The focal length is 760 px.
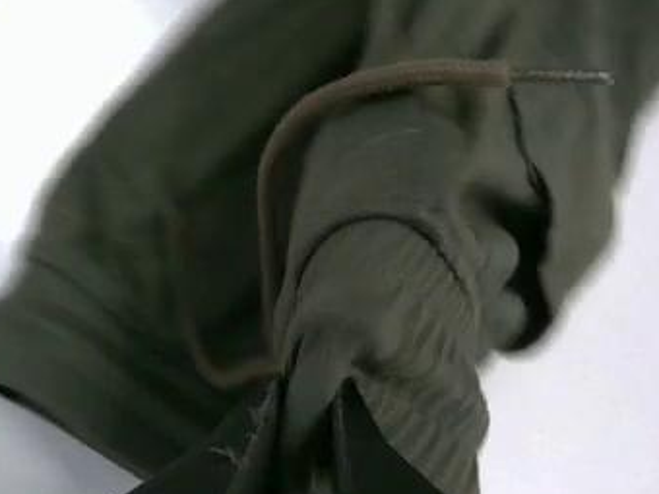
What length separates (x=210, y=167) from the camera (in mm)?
306

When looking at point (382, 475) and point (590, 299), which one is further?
point (590, 299)

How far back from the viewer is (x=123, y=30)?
309 mm

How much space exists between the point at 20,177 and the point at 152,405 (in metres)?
0.10

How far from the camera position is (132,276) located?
0.30 m

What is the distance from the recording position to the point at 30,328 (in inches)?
11.15

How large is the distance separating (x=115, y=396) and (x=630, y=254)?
0.29 m

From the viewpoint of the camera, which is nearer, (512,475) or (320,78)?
(320,78)

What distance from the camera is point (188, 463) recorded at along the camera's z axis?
0.10m

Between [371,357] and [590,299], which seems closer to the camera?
[371,357]

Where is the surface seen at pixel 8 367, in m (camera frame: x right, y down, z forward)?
(-0.120, 0.045, 0.280)

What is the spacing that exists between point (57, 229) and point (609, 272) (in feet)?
0.95

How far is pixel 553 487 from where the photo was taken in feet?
1.31

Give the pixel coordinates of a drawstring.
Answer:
[417, 68]

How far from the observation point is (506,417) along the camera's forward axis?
0.39 m

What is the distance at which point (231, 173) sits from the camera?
307 mm

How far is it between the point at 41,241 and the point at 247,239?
7.8 centimetres

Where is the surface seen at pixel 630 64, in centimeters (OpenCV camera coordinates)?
(15.0, -9.0, 38.0)
